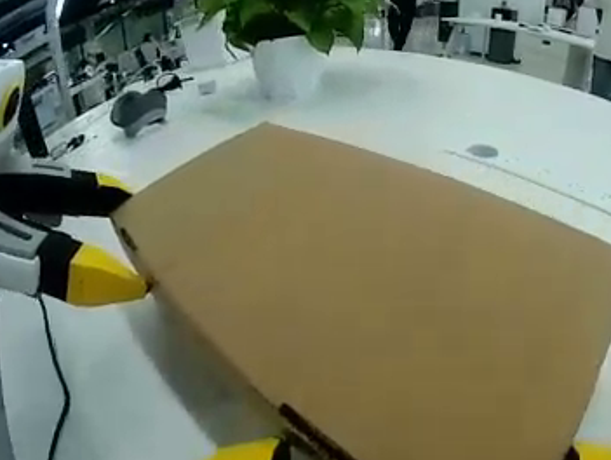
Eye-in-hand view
| the point at [540, 361] observed depth (centimetres) | 9.5 |
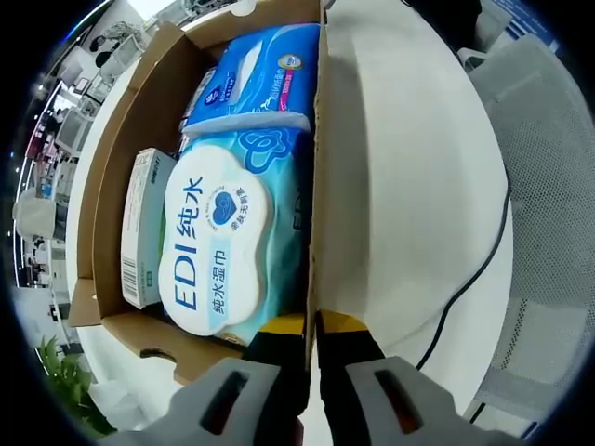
| the point at [450, 96] observed depth (centimetres) | 13.8 |
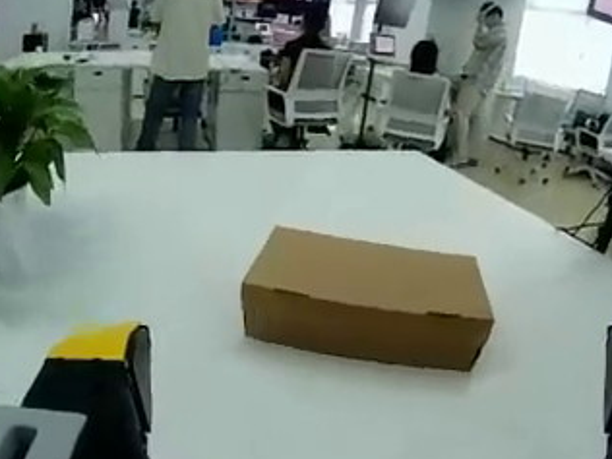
| the point at [496, 30] observed depth (centimetres) | 317.2 |
